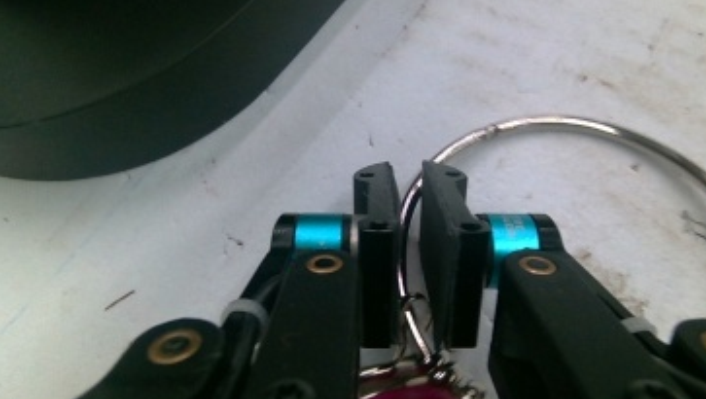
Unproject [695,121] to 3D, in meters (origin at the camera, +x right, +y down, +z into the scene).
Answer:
(0.099, -0.022, 0.117)

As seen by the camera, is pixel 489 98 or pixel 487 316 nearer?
pixel 487 316

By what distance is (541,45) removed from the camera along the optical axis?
0.13 meters

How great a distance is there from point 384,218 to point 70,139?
8.3cm

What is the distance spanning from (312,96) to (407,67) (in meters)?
0.03

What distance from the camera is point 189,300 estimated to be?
111mm

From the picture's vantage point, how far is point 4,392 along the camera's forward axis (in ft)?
0.35

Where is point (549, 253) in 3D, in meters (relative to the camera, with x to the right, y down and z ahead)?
(0.034, 0.009, 0.071)

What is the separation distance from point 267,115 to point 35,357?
87 millimetres

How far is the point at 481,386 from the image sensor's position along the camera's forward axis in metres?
0.09

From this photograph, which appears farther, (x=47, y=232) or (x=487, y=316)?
(x=47, y=232)

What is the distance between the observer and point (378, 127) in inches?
4.88

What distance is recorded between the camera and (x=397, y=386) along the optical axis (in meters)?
0.08

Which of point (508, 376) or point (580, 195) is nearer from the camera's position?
point (508, 376)

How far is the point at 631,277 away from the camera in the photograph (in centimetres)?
10.4

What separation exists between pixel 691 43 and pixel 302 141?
124 millimetres

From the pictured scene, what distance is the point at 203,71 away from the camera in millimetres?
108

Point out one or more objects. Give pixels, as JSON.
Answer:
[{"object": "thin metal key ring", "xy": [580, 125]}]
